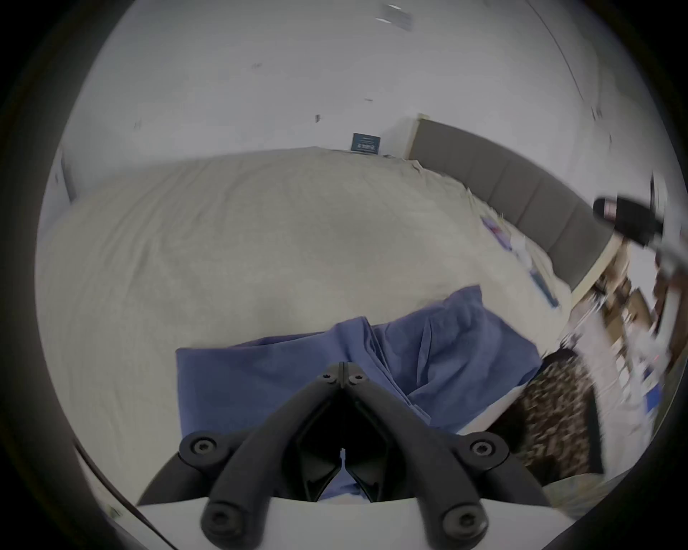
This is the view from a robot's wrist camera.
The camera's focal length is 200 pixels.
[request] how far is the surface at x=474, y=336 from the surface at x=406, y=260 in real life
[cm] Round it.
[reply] 19 centimeters.
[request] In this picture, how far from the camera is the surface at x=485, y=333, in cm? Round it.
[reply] 20 centimeters.
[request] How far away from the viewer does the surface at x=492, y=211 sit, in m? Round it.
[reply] 0.63 meters.
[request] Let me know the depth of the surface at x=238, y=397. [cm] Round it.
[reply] 13 centimeters.
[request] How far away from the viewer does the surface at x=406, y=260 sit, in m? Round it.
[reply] 0.36 meters.
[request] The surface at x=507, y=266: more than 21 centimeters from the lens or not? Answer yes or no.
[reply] Yes.
